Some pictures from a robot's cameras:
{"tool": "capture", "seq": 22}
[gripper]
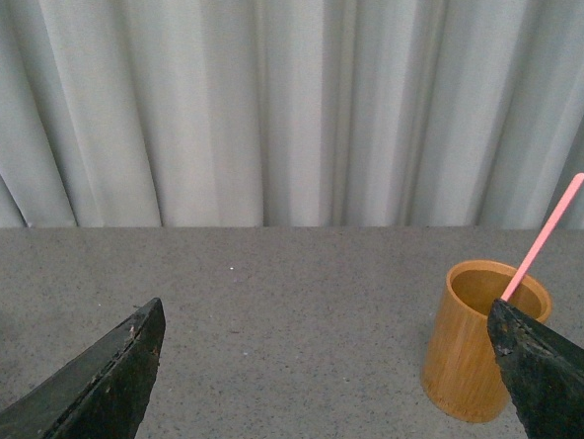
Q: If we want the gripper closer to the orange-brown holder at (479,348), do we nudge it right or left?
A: right
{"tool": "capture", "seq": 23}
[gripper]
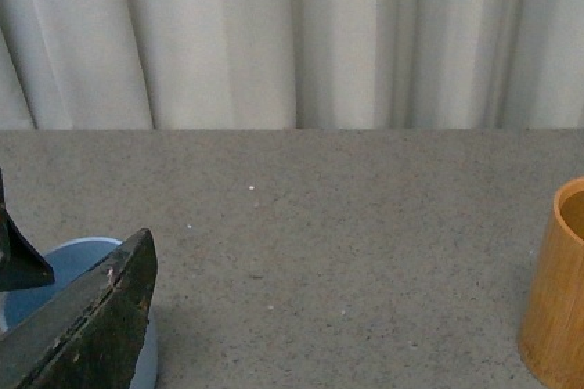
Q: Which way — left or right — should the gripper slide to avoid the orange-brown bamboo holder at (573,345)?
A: left
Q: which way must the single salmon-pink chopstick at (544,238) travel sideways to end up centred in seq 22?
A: left
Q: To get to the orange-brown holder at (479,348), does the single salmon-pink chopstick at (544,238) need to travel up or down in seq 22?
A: down
